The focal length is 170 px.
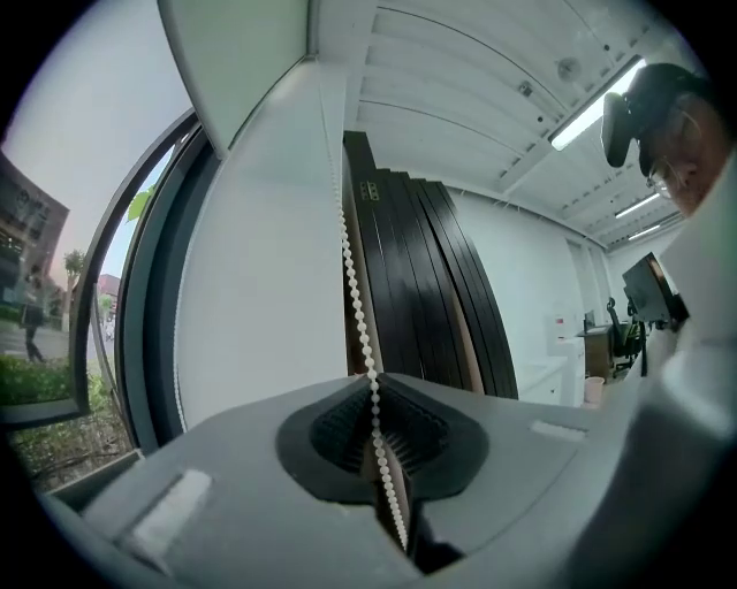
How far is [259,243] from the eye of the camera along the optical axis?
21.2cm

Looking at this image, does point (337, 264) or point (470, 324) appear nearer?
point (337, 264)

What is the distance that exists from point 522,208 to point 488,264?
5.055 feet

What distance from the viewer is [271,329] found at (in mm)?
189

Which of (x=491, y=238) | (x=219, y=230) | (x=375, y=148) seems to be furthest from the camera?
(x=491, y=238)

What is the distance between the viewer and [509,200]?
178.1cm

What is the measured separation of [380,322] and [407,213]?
34.4cm

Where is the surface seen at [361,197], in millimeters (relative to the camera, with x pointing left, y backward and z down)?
(17, -311, -181)

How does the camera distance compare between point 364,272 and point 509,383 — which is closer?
point 364,272

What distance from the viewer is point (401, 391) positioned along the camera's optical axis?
0.083 m

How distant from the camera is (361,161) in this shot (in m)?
0.336

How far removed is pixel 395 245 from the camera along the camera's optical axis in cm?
29.7

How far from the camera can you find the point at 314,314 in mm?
202

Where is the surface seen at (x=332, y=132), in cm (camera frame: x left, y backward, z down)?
(8.2, -29.7, -34.6)

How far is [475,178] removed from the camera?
1.658m

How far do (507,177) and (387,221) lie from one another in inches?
92.87

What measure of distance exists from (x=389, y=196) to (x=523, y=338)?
1.981 meters
